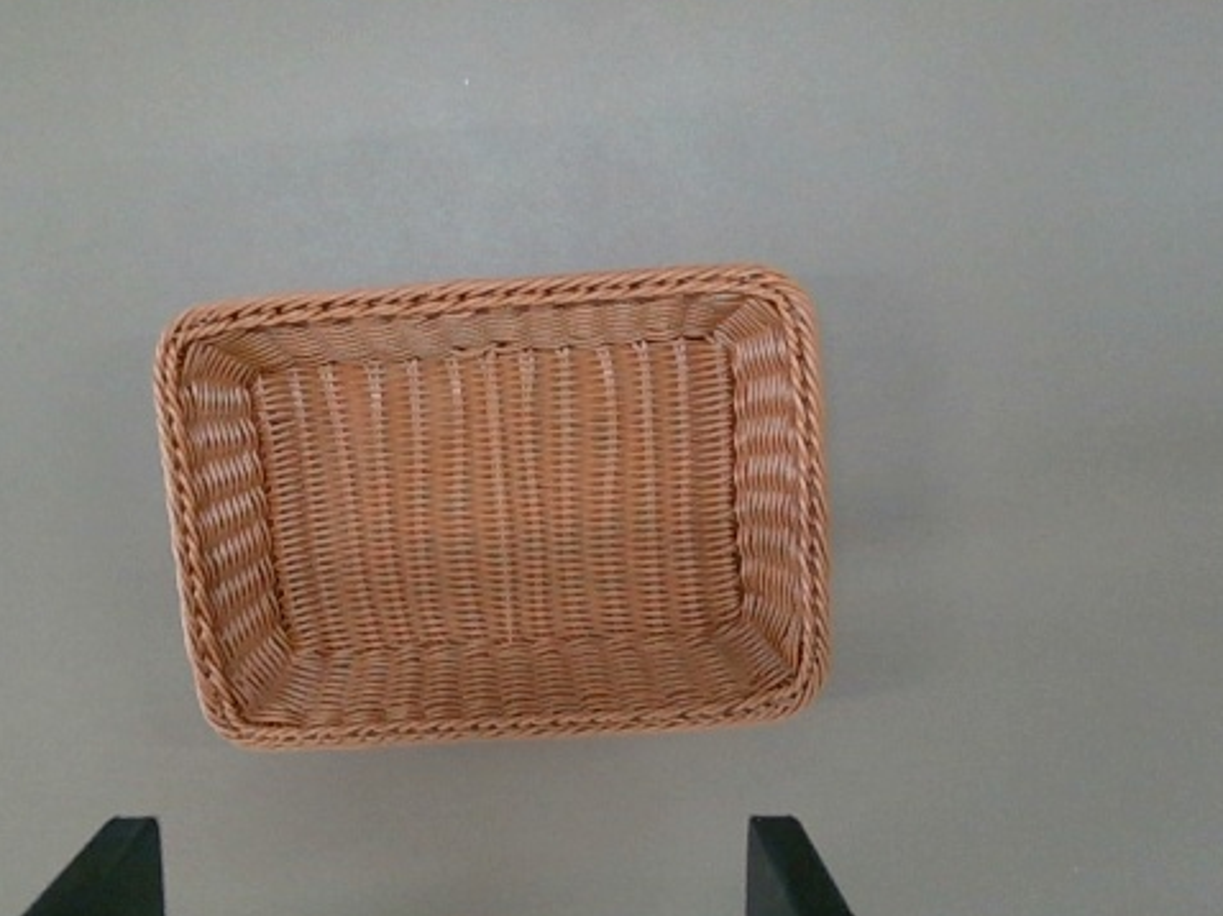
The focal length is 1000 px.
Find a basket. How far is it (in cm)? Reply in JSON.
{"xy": [479, 510], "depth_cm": 57.9}
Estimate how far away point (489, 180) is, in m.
0.553
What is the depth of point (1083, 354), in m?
0.556
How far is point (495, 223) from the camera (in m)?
0.556
